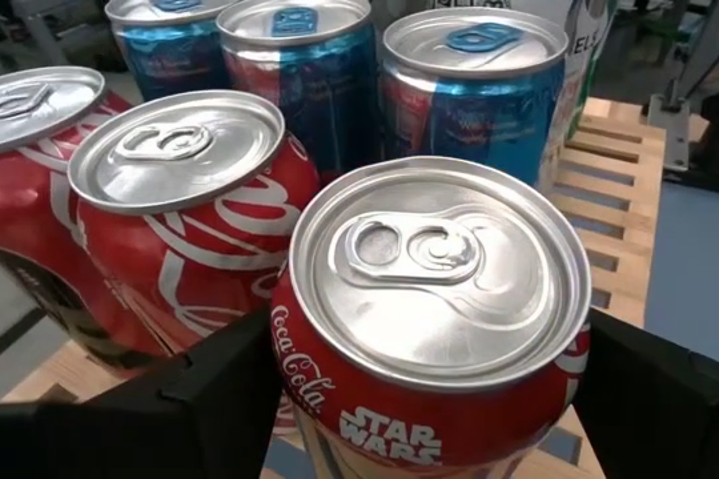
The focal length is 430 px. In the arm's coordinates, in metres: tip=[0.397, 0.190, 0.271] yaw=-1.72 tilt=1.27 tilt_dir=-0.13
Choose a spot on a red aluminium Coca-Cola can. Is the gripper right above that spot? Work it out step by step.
Red aluminium Coca-Cola can: pixel (434, 319)
Spot straight below the gripper: (421, 319)
Gap right in the picture ≈ 0.000 m
Gap up in the picture ≈ -0.023 m
Picture right, in the arm's axes = (cos(yaw), sin(yaw)) = (cos(-1.72), sin(-1.72)) = (-0.149, -0.989)
Picture up, in the arm's axes = (-sin(yaw), cos(yaw)) = (0.989, -0.149)
Move = gap right · picture right + gap up · picture up = 0.000 · (-0.149, -0.989) + (-0.023) · (0.989, -0.149) = (-0.023, 0.003) m
Goal = tip + move = (0.397, 0.190) + (-0.023, 0.003) = (0.374, 0.193) m
Distance to move = √((-0.023)² + 0.003²) = 0.023 m
Lined up (within 0.02 m)? 0.023 ≥ 0.02, so no
